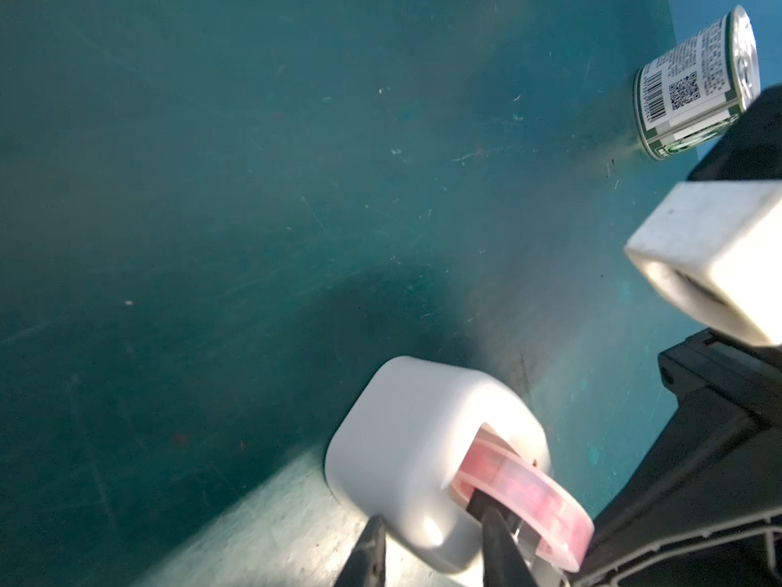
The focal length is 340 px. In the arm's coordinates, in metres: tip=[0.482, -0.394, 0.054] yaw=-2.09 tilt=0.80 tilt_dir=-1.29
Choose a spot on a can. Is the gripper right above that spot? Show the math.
Can: pixel (698, 78)
Spot straight below the gripper: (436, 499)
Error right in the image ≈ 0.219 m
Error up in the image ≈ 0.208 m
Image right, in the arm's axes = (cos(yaw), sin(yaw)) = (cos(-2.09), sin(-2.09)) = (-0.496, -0.868)
Image up, in the arm's axes = (-sin(yaw), cos(yaw)) = (0.868, -0.496)
Move = error right × image right + error up × image up = 0.219 × (-0.496, -0.868) + 0.208 × (0.868, -0.496) = (0.072, -0.293) m
Target = tip + move = (0.482, -0.394) + (0.072, -0.293) = (0.554, -0.687) m
Length of the move = √(0.072² + (-0.293)²) = 0.302 m
Lined up (within 0.02 m)? 0.302 ≥ 0.02, so no
